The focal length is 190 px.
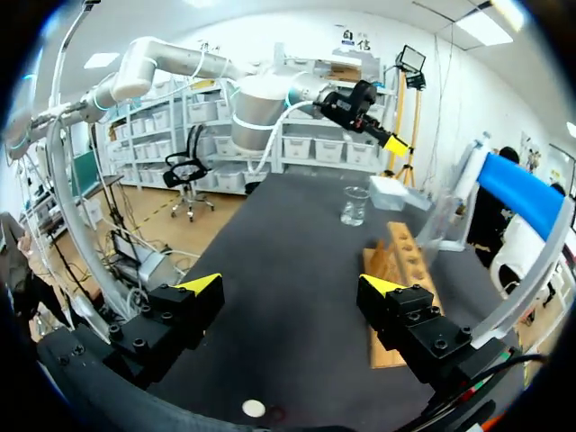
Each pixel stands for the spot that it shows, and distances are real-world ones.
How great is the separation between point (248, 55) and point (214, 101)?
0.845 meters

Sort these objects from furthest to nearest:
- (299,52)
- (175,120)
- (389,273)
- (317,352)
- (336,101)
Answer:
(175,120)
(299,52)
(336,101)
(389,273)
(317,352)

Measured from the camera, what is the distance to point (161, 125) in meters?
1.963

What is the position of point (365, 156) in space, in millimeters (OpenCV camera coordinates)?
(744, -541, 1748)

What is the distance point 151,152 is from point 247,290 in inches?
115.13

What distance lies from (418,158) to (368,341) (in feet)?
8.364

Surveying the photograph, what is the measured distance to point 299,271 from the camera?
330mm

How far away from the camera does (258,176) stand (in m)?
2.098

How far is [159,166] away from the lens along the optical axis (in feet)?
7.962

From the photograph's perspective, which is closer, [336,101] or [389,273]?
[389,273]

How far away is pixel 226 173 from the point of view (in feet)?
6.931

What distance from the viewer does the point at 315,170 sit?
2.151 m

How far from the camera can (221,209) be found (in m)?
2.043

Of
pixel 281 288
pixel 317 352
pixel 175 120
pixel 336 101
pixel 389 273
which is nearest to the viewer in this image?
pixel 317 352

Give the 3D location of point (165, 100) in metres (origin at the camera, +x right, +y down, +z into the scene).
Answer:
(-1.646, -1.432, 1.758)

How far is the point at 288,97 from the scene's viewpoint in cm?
35.6

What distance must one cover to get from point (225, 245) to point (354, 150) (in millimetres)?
1695

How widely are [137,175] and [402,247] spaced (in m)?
3.628

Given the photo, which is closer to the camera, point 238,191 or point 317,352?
point 317,352

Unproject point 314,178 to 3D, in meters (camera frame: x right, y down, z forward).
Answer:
(0.094, -0.128, 0.761)

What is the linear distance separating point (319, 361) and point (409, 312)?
19.9 cm

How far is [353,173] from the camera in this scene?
2096 mm

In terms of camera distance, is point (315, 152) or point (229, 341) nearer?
point (229, 341)
